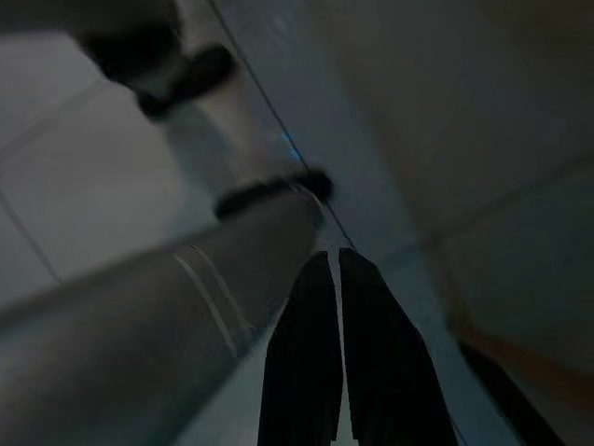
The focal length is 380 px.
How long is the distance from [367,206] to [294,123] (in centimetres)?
20.6

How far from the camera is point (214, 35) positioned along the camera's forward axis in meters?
0.68

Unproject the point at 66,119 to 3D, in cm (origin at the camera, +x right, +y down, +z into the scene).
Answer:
(-44.0, -19.7, 70.8)

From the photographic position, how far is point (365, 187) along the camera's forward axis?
69.8 centimetres

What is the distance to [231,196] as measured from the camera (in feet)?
2.25

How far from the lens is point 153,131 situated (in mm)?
699

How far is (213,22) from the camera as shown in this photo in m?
0.67

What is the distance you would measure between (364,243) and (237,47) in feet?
1.41

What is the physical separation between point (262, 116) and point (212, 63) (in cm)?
12.4

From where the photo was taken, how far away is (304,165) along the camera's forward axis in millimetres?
696

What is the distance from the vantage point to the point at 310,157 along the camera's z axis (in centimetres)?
69.3

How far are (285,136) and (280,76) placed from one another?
0.11m

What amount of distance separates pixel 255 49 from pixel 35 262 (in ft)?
2.02

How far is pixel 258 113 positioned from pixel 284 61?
4.11 inches

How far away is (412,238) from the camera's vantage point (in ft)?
2.33

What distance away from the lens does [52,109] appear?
70.9 centimetres

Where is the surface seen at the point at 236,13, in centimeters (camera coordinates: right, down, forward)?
(-10.9, -37.8, 66.7)

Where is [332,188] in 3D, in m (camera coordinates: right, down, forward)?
(0.066, -0.064, 0.697)
